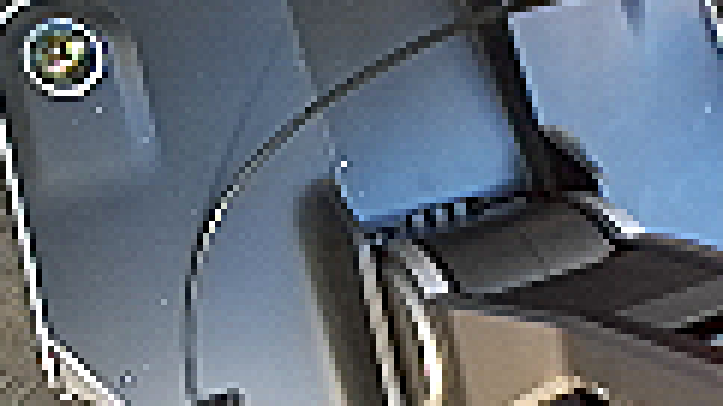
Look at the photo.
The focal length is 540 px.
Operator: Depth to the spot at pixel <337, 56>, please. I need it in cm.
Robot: 46.2
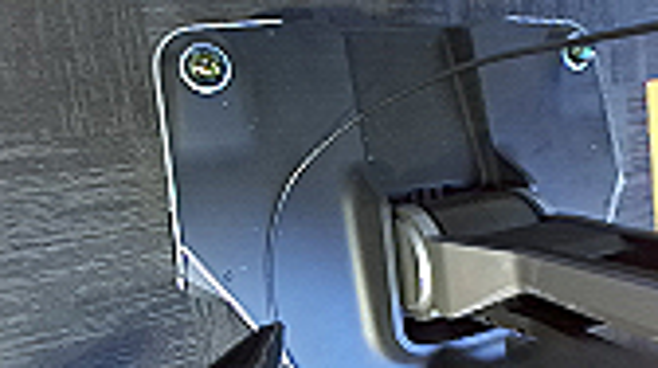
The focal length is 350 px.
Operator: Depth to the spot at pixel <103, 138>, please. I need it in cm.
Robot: 61.9
